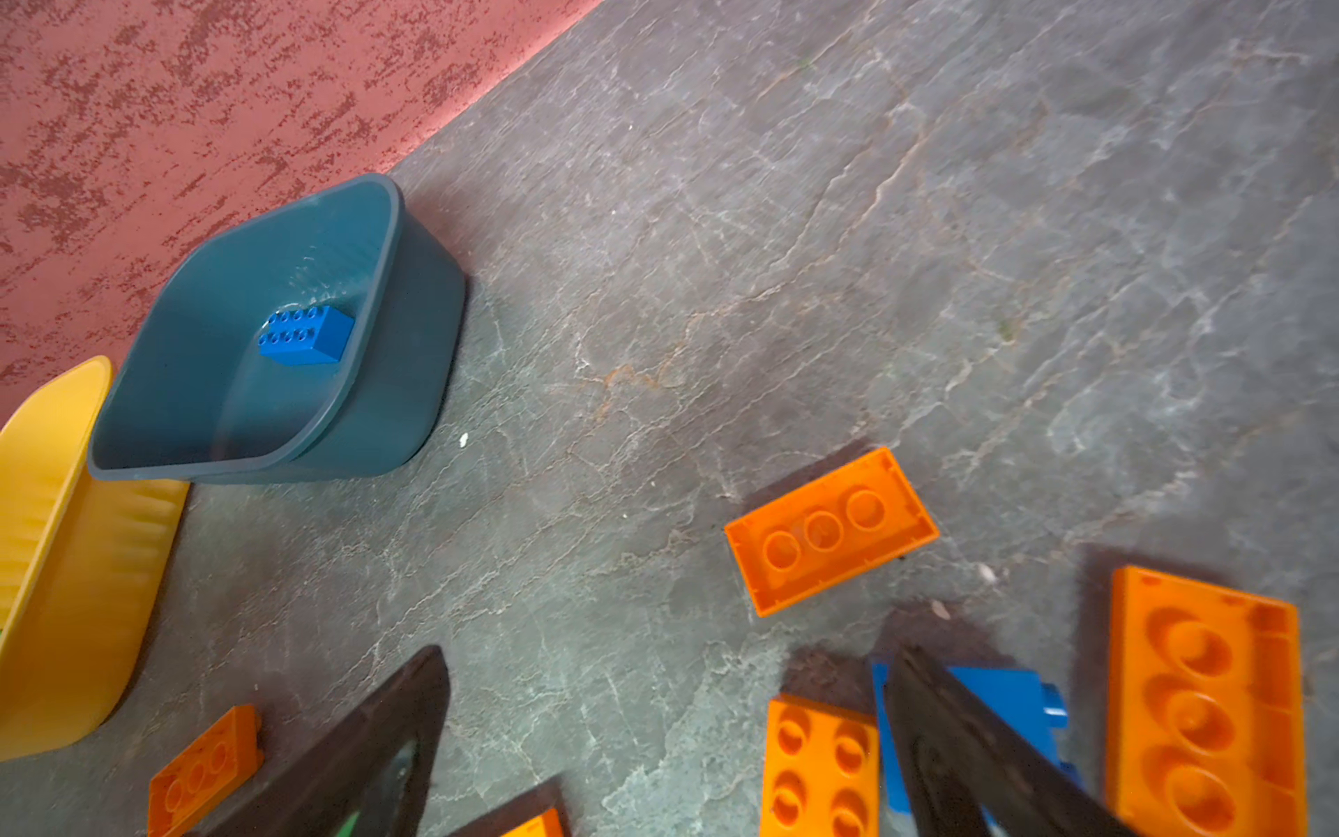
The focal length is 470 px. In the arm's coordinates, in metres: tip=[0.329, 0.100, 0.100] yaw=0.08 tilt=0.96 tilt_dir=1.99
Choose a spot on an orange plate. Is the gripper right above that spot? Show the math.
Orange plate: pixel (820, 771)
Going straight down, the gripper lands at: (764, 653)
Gap right in the image ≈ 0.018 m
Gap up in the image ≈ -0.029 m
Image right, in the arm's axes = (cos(yaw), sin(yaw)) = (cos(0.08), sin(0.08)) = (0.997, 0.080)
Image up, in the arm's axes = (-sin(yaw), cos(yaw)) = (-0.080, 0.997)
Move = gap right × image right + gap up × image up = 0.018 × (0.997, 0.080) + (-0.029) × (-0.080, 0.997) = (0.020, -0.027) m
Target = tip + move = (0.329, 0.100) + (0.020, -0.027) = (0.349, 0.073) m
Distance to move = √(0.020² + (-0.027)²) = 0.034 m
Lined up (within 0.02 m)? 0.034 ≥ 0.02, so no
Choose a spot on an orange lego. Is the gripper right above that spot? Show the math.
Orange lego: pixel (853, 521)
Going straight down, the gripper lands at: (764, 653)
Gap right in the image ≈ 0.037 m
Gap up in the image ≈ 0.038 m
Image right, in the arm's axes = (cos(yaw), sin(yaw)) = (cos(0.08), sin(0.08)) = (0.997, 0.080)
Image up, in the arm's axes = (-sin(yaw), cos(yaw)) = (-0.080, 0.997)
Move = gap right × image right + gap up × image up = 0.037 × (0.997, 0.080) + 0.038 × (-0.080, 0.997) = (0.034, 0.041) m
Target = tip + move = (0.329, 0.100) + (0.034, 0.041) = (0.363, 0.141) m
Distance to move = √(0.034² + 0.041²) = 0.053 m
Lined up (within 0.02 m)? 0.053 ≥ 0.02, so no
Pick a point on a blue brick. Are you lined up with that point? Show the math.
Blue brick: pixel (304, 338)
Going straight down, the gripper lands at: (764, 653)
Gap right in the image ≈ -0.284 m
Gap up in the image ≈ 0.175 m
Image right, in the arm's axes = (cos(yaw), sin(yaw)) = (cos(0.08), sin(0.08)) = (0.997, 0.080)
Image up, in the arm's axes = (-sin(yaw), cos(yaw)) = (-0.080, 0.997)
Move = gap right × image right + gap up × image up = -0.284 × (0.997, 0.080) + 0.175 × (-0.080, 0.997) = (-0.297, 0.152) m
Target = tip + move = (0.329, 0.100) + (-0.297, 0.152) = (0.032, 0.252) m
Distance to move = √((-0.297)² + 0.152²) = 0.334 m
Lined up (within 0.02 m)? 0.334 ≥ 0.02, so no
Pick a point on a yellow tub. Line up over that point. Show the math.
Yellow tub: pixel (114, 542)
Going straight down, the gripper lands at: (764, 653)
Gap right in the image ≈ -0.403 m
Gap up in the image ≈ 0.057 m
Image right, in the arm's axes = (cos(yaw), sin(yaw)) = (cos(0.08), sin(0.08)) = (0.997, 0.080)
Image up, in the arm's axes = (-sin(yaw), cos(yaw)) = (-0.080, 0.997)
Move = gap right × image right + gap up × image up = -0.403 × (0.997, 0.080) + 0.057 × (-0.080, 0.997) = (-0.406, 0.025) m
Target = tip + move = (0.329, 0.100) + (-0.406, 0.025) = (-0.077, 0.125) m
Distance to move = √((-0.406)² + 0.025²) = 0.407 m
Lined up before the move (within 0.02 m)? 0.407 ≥ 0.02, so no
